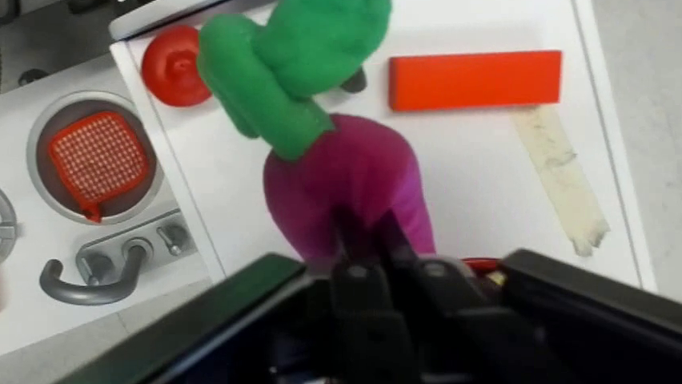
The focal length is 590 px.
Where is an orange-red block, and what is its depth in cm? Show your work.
Pixel: (491, 79)
Edge pixels: (389, 84), (559, 77)
Size in pixels = sqrt((559 - 389)**2 + (84 - 77)**2) = 170 px
Physical size ~ 9.6 cm
Distance = focal length * physical size / size in pixels = 590 * 9.6 / 170 = 33.3 cm
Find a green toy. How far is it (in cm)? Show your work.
Pixel: (274, 63)
Edge pixels: (220, 101), (382, 39)
Size in pixels = sqrt((382 - 220)**2 + (101 - 39)**2) = 173 px
Physical size ~ 5.0 cm
Distance = focal length * physical size / size in pixels = 590 * 5.0 / 173 = 17.1 cm
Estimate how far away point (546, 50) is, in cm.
32.3
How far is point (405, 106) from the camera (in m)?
0.324
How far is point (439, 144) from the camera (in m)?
0.345
